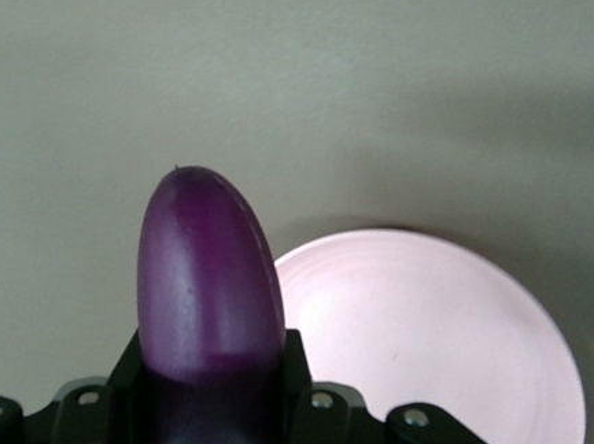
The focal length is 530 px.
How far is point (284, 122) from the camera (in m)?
0.325
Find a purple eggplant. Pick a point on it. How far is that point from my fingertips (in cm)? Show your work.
Where the fingertips would meet: pixel (217, 377), depth ≈ 16.4 cm
Purple eggplant: pixel (211, 329), depth ≈ 12.0 cm
Forward = object depth − fingertip depth = 12.0 − 16.4 = -4.4 cm
Right of the fingertips ≈ 0.1 cm
Down from the fingertips ≈ -2.8 cm
Distance = √(forward² + right² + down²) = √((-4.4)² + 0.1² + (-2.8)²) = 5.2 cm
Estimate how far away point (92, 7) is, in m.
0.358
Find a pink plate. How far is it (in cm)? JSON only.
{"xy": [406, 318], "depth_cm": 30.6}
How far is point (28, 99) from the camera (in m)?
0.385
